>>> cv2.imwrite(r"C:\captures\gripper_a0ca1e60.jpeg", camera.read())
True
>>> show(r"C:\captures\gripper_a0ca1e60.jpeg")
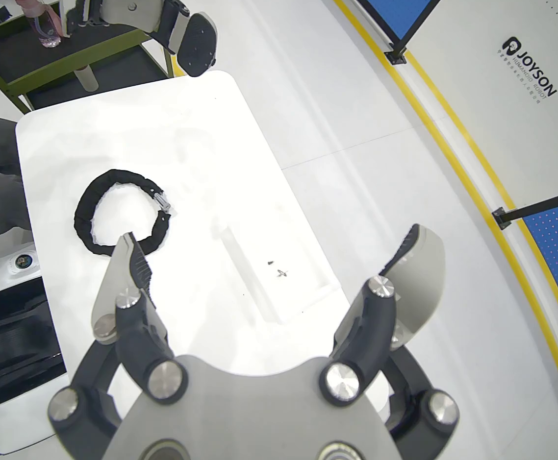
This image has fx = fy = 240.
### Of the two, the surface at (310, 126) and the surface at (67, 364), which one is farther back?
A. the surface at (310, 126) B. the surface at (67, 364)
A. the surface at (310, 126)

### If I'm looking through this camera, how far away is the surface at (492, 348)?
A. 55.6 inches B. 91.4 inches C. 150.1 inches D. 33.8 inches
A. 55.6 inches

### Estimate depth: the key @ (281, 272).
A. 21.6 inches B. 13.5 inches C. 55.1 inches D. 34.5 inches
A. 21.6 inches

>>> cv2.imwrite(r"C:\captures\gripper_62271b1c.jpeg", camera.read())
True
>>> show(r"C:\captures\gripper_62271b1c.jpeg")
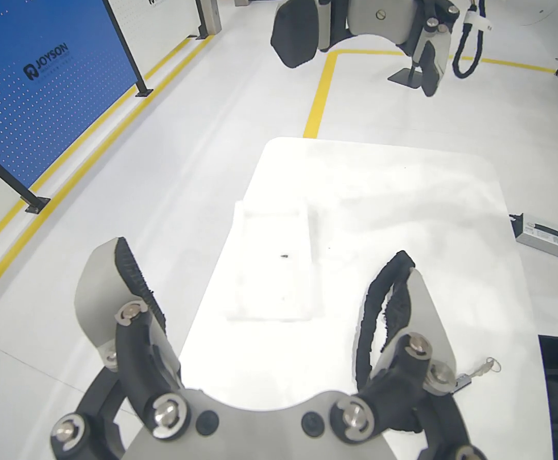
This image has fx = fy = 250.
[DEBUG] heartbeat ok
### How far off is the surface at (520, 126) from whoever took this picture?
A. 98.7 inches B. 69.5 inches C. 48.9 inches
B. 69.5 inches

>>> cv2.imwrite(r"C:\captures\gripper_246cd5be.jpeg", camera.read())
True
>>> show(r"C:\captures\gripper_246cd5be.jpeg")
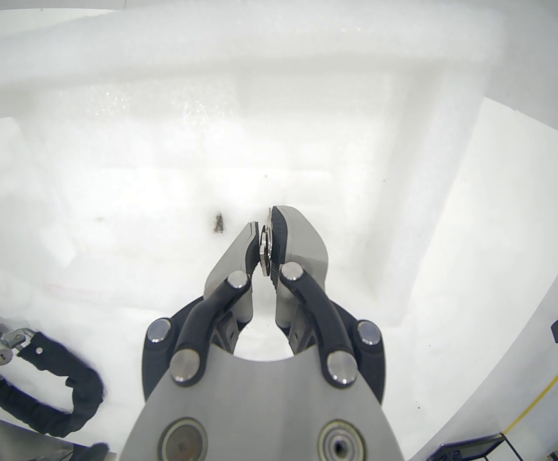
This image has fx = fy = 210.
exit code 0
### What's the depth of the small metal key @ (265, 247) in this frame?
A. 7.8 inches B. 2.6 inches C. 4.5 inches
C. 4.5 inches

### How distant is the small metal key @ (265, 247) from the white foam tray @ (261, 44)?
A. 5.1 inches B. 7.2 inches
A. 5.1 inches

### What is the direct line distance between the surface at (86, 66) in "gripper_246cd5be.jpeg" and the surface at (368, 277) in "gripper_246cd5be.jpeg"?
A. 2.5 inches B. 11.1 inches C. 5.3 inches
B. 11.1 inches

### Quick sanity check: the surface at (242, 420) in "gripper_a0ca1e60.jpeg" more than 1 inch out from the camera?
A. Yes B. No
A. Yes

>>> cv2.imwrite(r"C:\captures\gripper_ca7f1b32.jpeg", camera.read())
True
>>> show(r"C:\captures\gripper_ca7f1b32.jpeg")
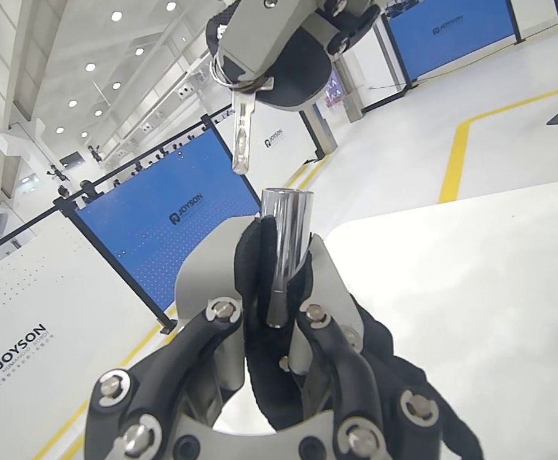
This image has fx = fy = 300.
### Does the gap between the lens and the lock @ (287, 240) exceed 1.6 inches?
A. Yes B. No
A. Yes

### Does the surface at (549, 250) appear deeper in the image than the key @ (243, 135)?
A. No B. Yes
B. Yes

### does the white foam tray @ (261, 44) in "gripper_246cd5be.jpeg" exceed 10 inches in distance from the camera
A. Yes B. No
B. No

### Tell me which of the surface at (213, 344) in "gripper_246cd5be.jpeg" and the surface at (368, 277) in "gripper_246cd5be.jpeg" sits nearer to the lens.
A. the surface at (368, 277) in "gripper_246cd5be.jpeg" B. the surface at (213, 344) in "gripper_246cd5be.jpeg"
B. the surface at (213, 344) in "gripper_246cd5be.jpeg"

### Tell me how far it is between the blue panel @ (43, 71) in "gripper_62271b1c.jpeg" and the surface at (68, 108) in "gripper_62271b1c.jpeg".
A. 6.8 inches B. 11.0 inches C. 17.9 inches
B. 11.0 inches

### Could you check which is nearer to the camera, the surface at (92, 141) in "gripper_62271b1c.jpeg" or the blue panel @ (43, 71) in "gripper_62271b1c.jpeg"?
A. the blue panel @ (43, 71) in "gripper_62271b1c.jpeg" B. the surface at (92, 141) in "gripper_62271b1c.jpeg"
A. the blue panel @ (43, 71) in "gripper_62271b1c.jpeg"

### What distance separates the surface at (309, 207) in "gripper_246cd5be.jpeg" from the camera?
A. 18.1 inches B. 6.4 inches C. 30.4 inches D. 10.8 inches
B. 6.4 inches

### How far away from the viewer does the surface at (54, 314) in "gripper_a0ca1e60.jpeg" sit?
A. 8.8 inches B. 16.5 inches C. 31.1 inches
B. 16.5 inches

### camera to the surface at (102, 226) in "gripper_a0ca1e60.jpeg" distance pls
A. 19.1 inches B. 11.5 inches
A. 19.1 inches

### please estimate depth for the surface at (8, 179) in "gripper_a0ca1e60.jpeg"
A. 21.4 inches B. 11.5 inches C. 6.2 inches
A. 21.4 inches

